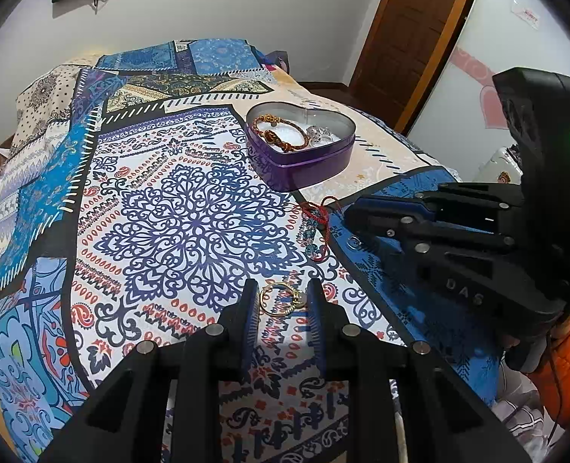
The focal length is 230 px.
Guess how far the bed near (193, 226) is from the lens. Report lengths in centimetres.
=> 14.7 centimetres
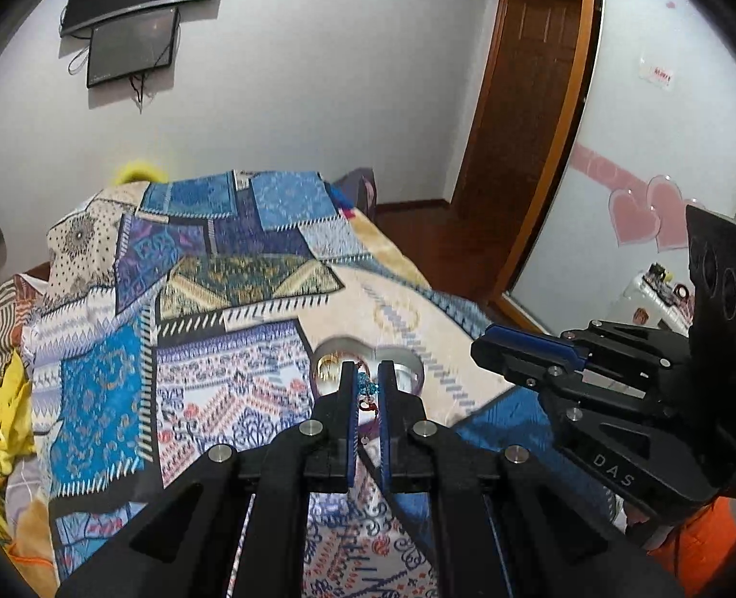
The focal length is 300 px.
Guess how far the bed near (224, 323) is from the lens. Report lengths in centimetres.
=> 29.9 centimetres
